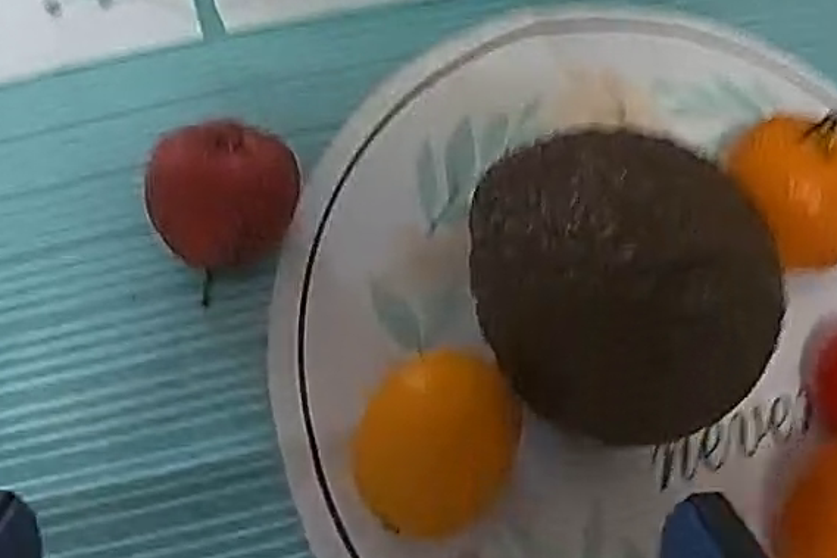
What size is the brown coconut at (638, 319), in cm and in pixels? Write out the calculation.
Real size ≈ 6.4 cm
Opposite edges: (574, 126), (679, 441)
Size in pixels = √((679 - 574)² + (441 - 126)²) = 332 px
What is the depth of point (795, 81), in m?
0.242
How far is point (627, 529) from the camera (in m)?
0.185
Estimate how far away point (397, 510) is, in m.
0.167
